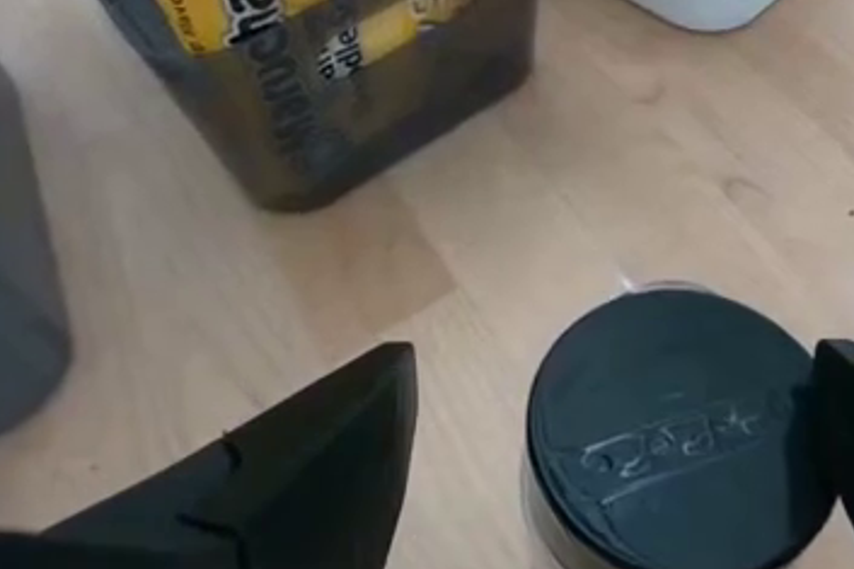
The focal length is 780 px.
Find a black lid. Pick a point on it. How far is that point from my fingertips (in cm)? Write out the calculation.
Where the fingertips would meet: pixel (611, 370), depth ≈ 10.9 cm
Black lid: pixel (668, 412), depth ≈ 10.4 cm
Ahead = object depth − fingertip depth = 10.4 − 10.9 = -0.5 cm
Right of the fingertips ≈ 0.7 cm
Down from the fingertips ≈ 0.5 cm
Total distance = √(ahead² + right² + down²) = √((-0.5)² + 0.7² + 0.5²) = 1.0 cm
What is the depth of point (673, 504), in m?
0.10
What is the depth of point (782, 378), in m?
0.11
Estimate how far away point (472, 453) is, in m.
0.22
